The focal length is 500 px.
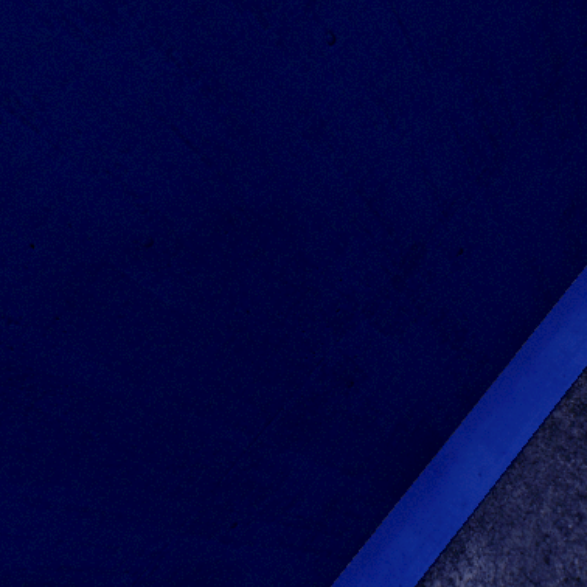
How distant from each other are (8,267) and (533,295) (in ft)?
10.9

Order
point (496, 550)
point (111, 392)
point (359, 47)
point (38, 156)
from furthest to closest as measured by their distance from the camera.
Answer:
1. point (496, 550)
2. point (111, 392)
3. point (359, 47)
4. point (38, 156)

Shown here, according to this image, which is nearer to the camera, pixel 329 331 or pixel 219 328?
pixel 219 328

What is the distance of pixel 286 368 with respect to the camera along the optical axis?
259 cm

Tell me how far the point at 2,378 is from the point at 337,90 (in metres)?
1.64

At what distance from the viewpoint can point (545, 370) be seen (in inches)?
145

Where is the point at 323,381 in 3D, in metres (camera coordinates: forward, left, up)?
(2.78, -0.19, -0.49)

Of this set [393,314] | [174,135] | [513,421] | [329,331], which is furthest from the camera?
[513,421]

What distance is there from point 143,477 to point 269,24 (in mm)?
2002

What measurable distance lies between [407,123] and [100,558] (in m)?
2.51

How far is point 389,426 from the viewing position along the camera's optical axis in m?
3.34

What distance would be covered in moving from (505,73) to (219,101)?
1.57 metres

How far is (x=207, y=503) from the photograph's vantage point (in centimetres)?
273

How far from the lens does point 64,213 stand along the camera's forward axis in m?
1.75

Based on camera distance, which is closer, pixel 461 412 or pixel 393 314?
pixel 393 314

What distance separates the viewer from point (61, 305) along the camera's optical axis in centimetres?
188

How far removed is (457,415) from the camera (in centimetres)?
380

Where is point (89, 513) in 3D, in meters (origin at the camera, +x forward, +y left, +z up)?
(2.36, 0.88, -0.97)

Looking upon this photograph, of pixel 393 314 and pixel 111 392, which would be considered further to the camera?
pixel 393 314

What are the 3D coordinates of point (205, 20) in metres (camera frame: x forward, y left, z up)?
(1.69, 0.27, 0.89)

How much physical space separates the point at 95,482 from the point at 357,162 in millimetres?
1814

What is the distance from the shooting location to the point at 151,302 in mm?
2048

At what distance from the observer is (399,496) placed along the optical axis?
3.87 meters
